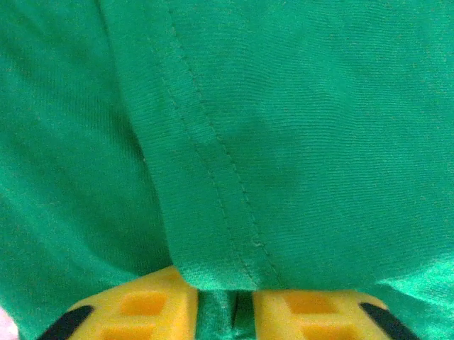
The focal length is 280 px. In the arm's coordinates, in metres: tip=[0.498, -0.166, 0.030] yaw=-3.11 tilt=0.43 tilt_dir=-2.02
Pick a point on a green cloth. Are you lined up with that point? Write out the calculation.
Green cloth: at (254, 144)
Spot straight below the gripper: (225, 276)
Offset right in the picture ≈ 0.004 m
Offset up in the picture ≈ 0.043 m
Picture right, in the arm's axes = (cos(yaw), sin(yaw)) = (cos(-3.11), sin(-3.11)) = (-1.000, -0.032)
Picture up, in the arm's axes = (-sin(yaw), cos(yaw)) = (0.032, -1.000)
Move = offset right × picture right + offset up × picture up = 0.004 × (-1.000, -0.032) + 0.043 × (0.032, -1.000) = (-0.003, -0.043) m
New position = tip + move = (0.498, -0.166) + (-0.003, -0.043) = (0.495, -0.209) m
Distance to move = √((-0.003)² + (-0.043)²) = 0.043 m
Lined up (within 0.02 m)? 0.043 ≥ 0.02, so no
